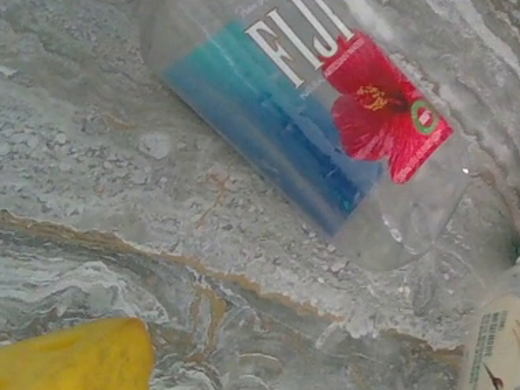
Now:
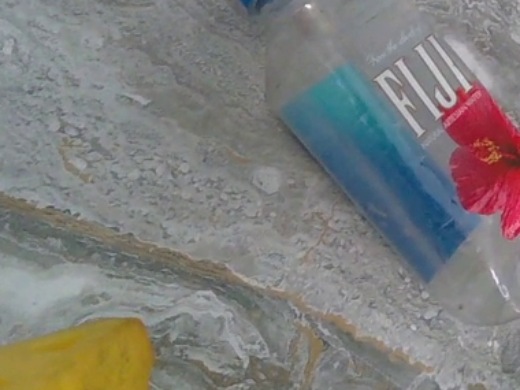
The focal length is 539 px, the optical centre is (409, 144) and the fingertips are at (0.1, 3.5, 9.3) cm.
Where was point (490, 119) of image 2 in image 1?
[374, 66]
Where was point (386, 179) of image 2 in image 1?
[269, 133]
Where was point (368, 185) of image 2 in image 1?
[253, 140]
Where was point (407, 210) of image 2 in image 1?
[293, 162]
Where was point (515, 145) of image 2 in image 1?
[401, 91]
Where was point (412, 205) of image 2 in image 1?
[298, 158]
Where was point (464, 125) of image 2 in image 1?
[346, 73]
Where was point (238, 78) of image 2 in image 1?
[116, 42]
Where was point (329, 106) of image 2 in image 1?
[202, 62]
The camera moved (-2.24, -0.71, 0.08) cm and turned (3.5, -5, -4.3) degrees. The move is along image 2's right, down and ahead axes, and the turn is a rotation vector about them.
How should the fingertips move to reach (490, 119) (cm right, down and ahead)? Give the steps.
Match in image 1: (374, 66)
Lens distortion: small
Without the rotation = (374, 66) rotated by (-3.5, 5, 4.3) degrees = (426, 99)
Shift in x = 426 − 490 = -64 px
Pixels from centre = 426 − 409 = 17 px
Depth = (focal length × move right − pixels from centre × move ahead) ÷ shift = (539 × (-2.24) − 17 × 0.08) ÷ (-64) = (-1207.36 − 1.36) ÷ (-64) = -1208.72 ÷ (-64) = 18.9 cm
Right of the camera = (x − centre x) × depth ÷ focal length = (490 − 409) × 18.9 ÷ 539 = 2.8 cm
Down from the camera = (y − centre y) × depth ÷ focal length = (119 − 144) × 18.9 ÷ 539 = -0.9 cm
Offset = (right, down, depth) − fingertips = (2.8, -0.9, 18.9) − (0.1, 3.5, 9.3) = (2.7, -4.4, 9.6) cm
Between the fingers? no
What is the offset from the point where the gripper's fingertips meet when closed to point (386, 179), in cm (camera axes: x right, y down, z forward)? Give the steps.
Match in image 1: (269, 133)
Lens distortion: small
Without the rotation = (269, 133) rotated by (-3.5, 5, 4.3) degrees = (318, 157)
Shift in x = 318 − 386 = -68 px
Pixels from centre = 318 − 409 = -91 px
Depth = (focal length × move right − pixels from centre × move ahead) ÷ shift = (539 × (-2.24) − (-91) × 0.08) ÷ (-68) = (-1207.36 − (-7.28)) ÷ (-68) = -1200.08 ÷ (-68) = 17.6 cm
Right of the camera = (x − centre x) × depth ÷ focal length = (386 − 409) × 17.6 ÷ 539 = -0.8 cm
Down from the camera = (y − centre y) × depth ÷ focal length = (179 − 144) × 17.6 ÷ 539 = 1.1 cm
Offset = (right, down, depth) − fingertips = (-0.8, 1.1, 17.6) − (0.1, 3.5, 9.3) = (-0.9, -2.4, 8.3) cm
Between the fingers? no
